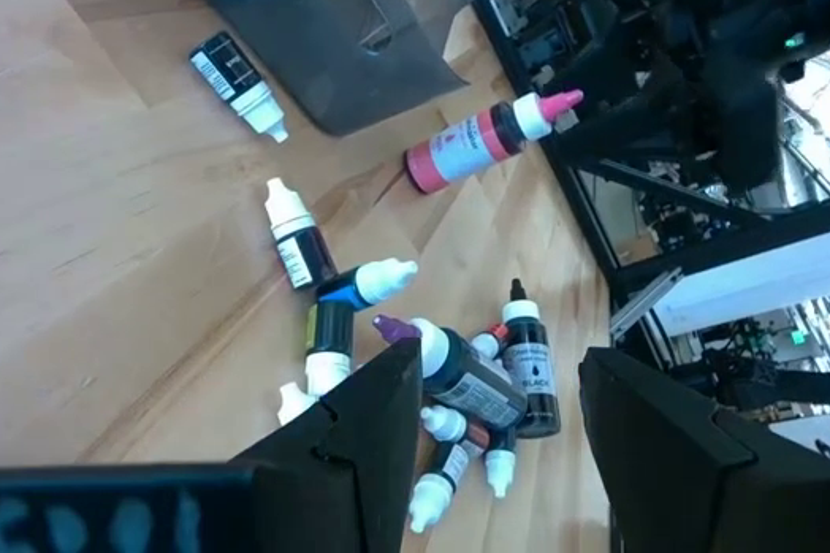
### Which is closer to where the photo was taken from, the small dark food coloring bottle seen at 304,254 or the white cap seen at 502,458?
The small dark food coloring bottle

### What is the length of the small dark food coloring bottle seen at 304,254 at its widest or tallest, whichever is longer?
4 cm

